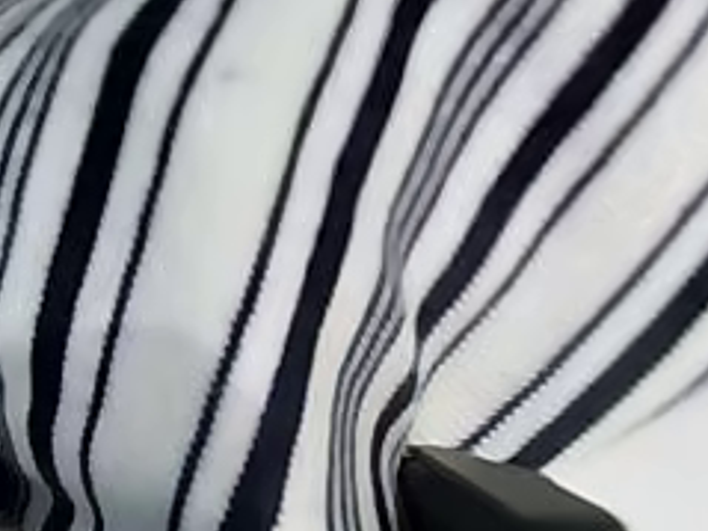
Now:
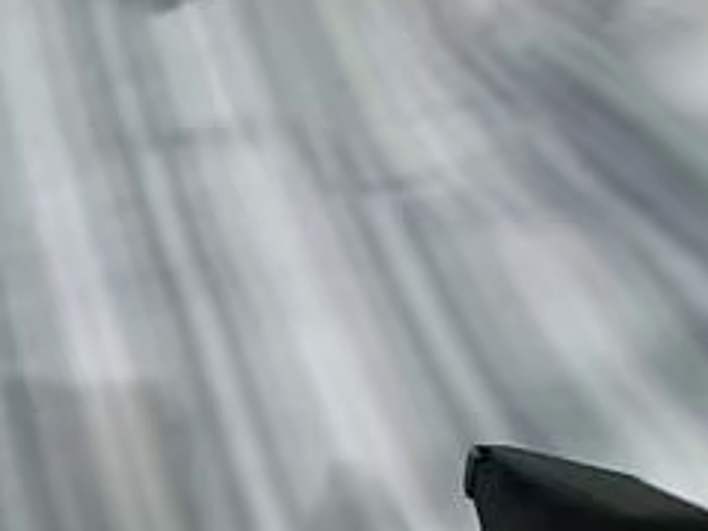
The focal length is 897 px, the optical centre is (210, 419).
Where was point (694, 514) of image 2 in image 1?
on the gripper
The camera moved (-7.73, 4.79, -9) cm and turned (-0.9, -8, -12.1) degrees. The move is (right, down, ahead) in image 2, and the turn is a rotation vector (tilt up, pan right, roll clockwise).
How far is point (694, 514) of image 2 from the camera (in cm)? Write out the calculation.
Match in image 1: it moves with the camera, so can't triangulate
Depth ≈ 7.1 cm
